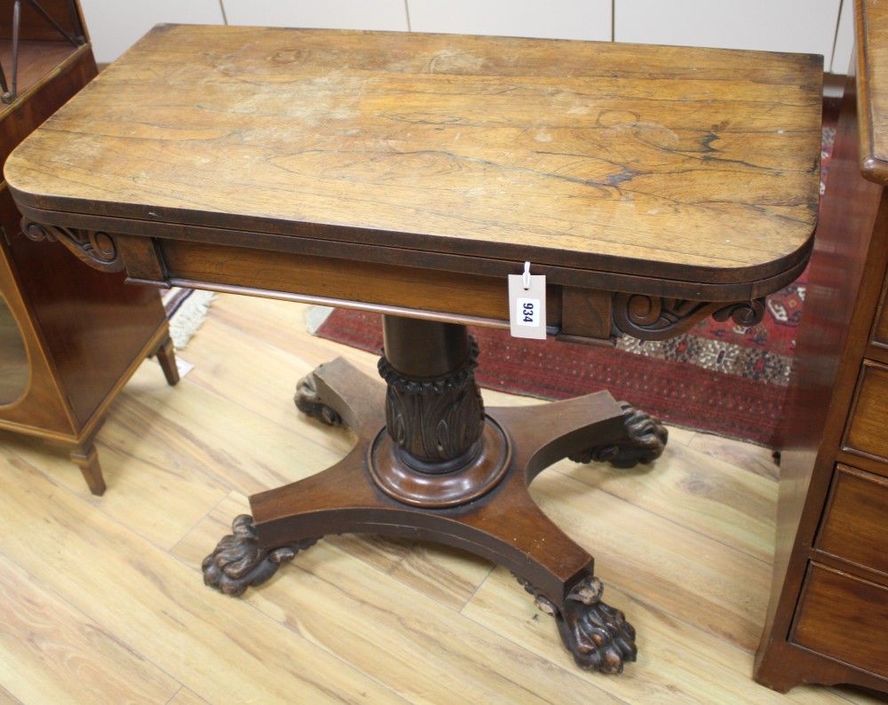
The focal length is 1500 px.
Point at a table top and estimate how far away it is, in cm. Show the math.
Position in the image: (447, 149)
Endpoints: (30, 137), (813, 168)
Span in the image = sqrt((813 - 30)^2 + (168 - 137)^2) = 784 px
Physical span: about 88.8 cm
Depth = focal length * physical span / span in the image = 1500 * 88.8 / 784 = 169.9 cm
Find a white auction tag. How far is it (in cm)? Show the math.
Position in the image: (527, 304)
Endpoints: (525, 262), (529, 337)
Span in the image = sqrt((529 - 525)^2 + (337 - 262)^2) = 75 px
Physical span: about 8.0 cm
Depth = focal length * physical span / span in the image = 1500 * 8.0 / 75 = 160.0 cm
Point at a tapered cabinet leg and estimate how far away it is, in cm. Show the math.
Position in the image: (89, 465)
Endpoints: (82, 442), (99, 495)
Span in the image = sqrt((99 - 82)^2 + (495 - 442)^2) = 56 px
Physical span: about 8.1 cm
Depth = focal length * physical span / span in the image = 1500 * 8.1 / 56 = 217.0 cm
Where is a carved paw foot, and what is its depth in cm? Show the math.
Position in the image: (245, 558)
Endpoints: (203, 574), (317, 539)
Span in the image = sqrt((317 - 203)^2 + (574 - 539)^2) = 119 px
Physical span: about 16.3 cm
Depth = focal length * physical span / span in the image = 1500 * 16.3 / 119 = 205.5 cm
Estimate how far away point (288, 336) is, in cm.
253.0
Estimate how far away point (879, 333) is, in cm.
153.8
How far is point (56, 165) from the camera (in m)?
1.728
